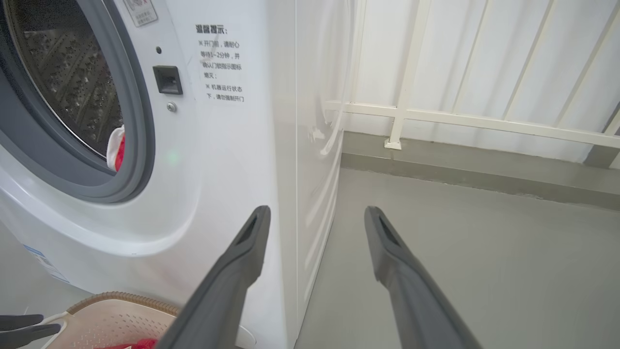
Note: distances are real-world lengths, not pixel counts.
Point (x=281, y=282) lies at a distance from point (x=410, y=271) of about 21.4 cm.
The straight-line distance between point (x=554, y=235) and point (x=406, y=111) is 62.3 cm.
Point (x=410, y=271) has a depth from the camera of 6.8 cm.
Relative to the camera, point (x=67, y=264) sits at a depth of 41.2 cm.
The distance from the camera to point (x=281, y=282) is 25.4 cm.
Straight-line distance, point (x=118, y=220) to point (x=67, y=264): 23.2 cm.
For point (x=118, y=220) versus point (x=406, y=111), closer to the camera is point (x=118, y=220).
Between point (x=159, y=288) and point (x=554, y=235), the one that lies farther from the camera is point (x=554, y=235).
